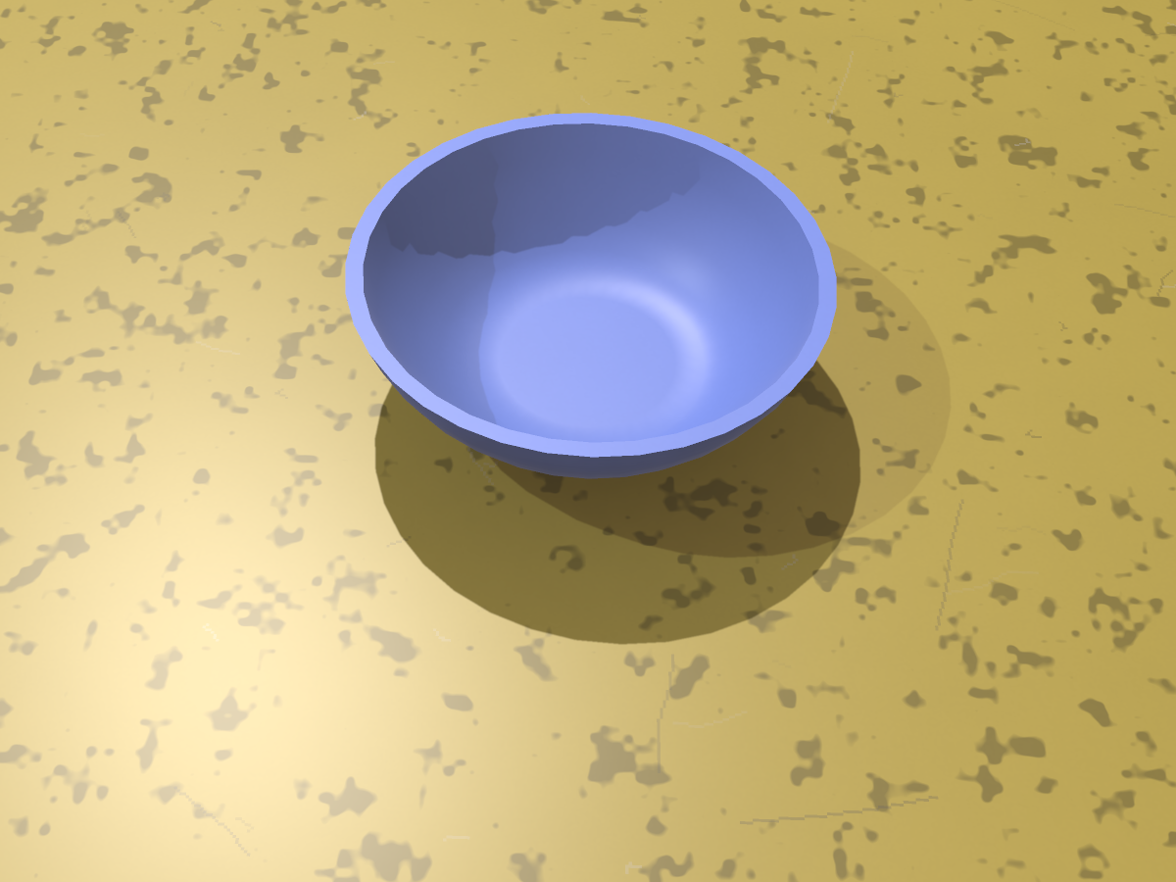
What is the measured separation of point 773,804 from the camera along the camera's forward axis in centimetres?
28.8

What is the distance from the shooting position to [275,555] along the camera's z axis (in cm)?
31.5

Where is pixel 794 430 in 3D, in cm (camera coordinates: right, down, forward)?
(3.6, -0.2, 33.8)

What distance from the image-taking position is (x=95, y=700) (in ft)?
0.969

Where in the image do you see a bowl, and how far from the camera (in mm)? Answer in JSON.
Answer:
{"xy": [590, 292], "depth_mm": 353}

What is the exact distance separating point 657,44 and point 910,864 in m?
0.197

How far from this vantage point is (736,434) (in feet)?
1.009

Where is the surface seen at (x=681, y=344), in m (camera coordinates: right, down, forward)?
(0.017, -0.017, 0.345)

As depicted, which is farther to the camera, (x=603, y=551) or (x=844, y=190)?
(x=844, y=190)

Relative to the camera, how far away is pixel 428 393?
1.000 feet

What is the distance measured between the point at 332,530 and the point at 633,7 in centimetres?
15.6

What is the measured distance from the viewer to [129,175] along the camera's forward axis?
0.375 m

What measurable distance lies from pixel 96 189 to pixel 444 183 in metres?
0.075

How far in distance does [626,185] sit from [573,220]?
1.2 centimetres

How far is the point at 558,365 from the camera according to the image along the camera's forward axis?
1.116 ft

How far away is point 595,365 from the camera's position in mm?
341

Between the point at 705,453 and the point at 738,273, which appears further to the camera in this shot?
the point at 738,273

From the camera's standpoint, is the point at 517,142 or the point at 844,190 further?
the point at 844,190
